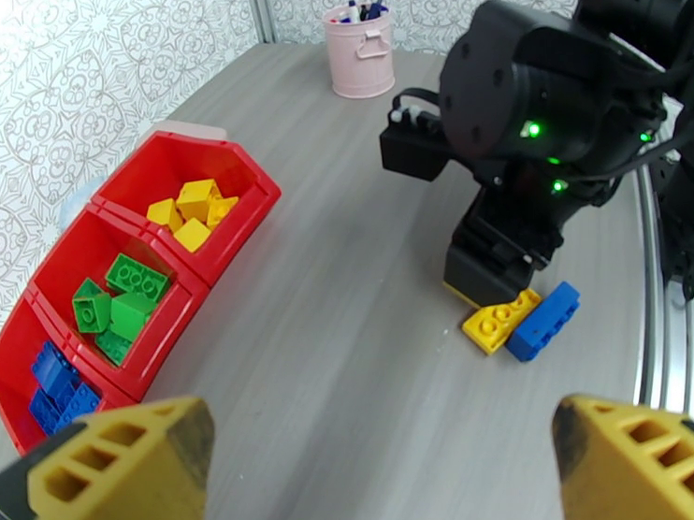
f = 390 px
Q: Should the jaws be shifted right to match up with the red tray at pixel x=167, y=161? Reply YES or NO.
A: NO
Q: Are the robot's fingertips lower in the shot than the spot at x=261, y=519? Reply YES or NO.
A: NO
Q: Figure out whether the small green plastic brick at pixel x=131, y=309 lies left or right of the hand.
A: Left
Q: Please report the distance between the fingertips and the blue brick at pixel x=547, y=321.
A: 21.6 centimeters
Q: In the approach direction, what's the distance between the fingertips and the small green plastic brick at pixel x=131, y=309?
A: 16.2 centimeters
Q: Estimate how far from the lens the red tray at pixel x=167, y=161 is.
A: 41.3 centimeters
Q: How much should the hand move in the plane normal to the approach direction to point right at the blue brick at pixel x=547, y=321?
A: 12.7 centimeters right / 9.3 centimeters down
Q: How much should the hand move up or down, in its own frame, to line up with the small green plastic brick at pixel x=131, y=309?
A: 9.7 centimeters down
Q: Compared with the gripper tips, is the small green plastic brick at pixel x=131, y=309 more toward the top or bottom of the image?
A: Top
